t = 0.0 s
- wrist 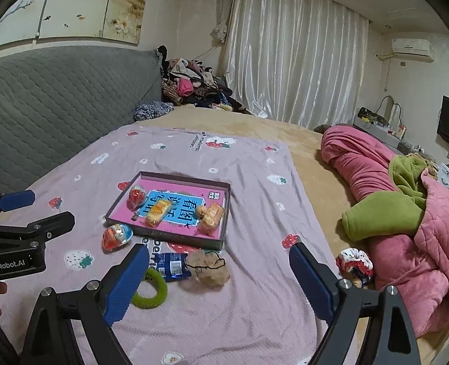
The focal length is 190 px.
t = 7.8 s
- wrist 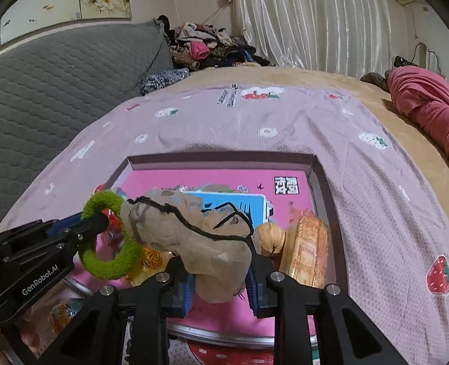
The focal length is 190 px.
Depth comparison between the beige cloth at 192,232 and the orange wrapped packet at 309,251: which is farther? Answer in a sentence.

Ranking the beige cloth at 192,232 and the orange wrapped packet at 309,251 by depth, the farther comes out as the orange wrapped packet.

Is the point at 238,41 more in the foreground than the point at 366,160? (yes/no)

No

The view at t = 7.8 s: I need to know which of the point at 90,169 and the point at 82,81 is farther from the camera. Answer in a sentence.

Of the point at 90,169 and the point at 82,81, the camera is farther from the point at 82,81.

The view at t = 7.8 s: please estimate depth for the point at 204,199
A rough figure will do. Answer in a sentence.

The picture puts the point at 204,199 at a depth of 24 cm.

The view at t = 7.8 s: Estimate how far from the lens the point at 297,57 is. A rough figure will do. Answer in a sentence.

The picture puts the point at 297,57 at a depth of 174 cm.

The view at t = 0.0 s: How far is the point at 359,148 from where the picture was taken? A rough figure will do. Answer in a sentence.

The distance from the camera to the point at 359,148 is 71 cm.

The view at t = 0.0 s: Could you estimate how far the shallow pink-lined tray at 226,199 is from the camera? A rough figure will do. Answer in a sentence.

By my estimate, the shallow pink-lined tray at 226,199 is 55 cm from the camera.

